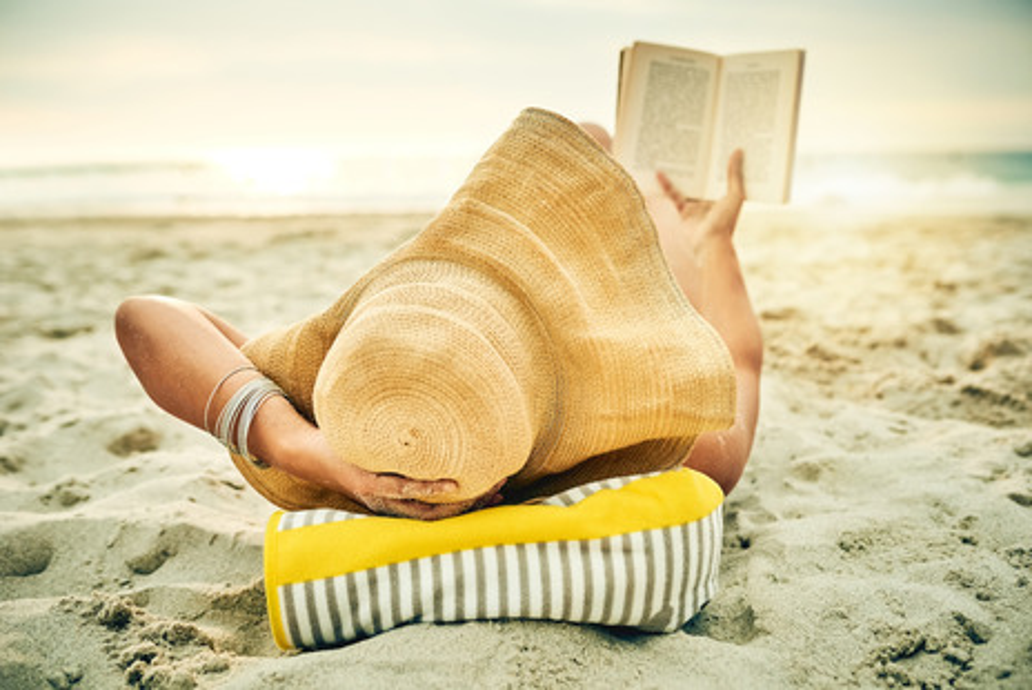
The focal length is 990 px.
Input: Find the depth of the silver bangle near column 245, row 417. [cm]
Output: 82.4 cm
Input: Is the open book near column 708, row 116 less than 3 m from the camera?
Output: yes
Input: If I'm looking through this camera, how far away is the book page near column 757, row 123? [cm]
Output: 125.2 cm
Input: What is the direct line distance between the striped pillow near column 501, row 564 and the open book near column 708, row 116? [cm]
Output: 74.8 cm
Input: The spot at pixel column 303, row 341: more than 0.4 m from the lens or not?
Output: yes
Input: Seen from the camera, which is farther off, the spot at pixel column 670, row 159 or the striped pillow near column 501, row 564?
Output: the spot at pixel column 670, row 159
